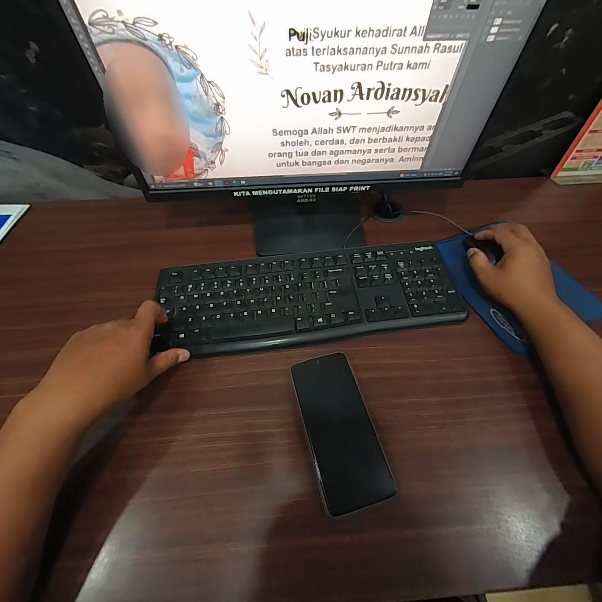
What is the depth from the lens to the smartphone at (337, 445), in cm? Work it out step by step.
Opposite edges: (312, 358), (363, 509)
Real size across the line of sight ≈ 18.3 cm
Apparent size = √((363 - 312)² + (509 - 358)²) = 159 px
Focal length ≈ 290 px
Distance from the camera = focal length · real size / apparent size = 290 · 18.3 / 159 = 33.4 cm
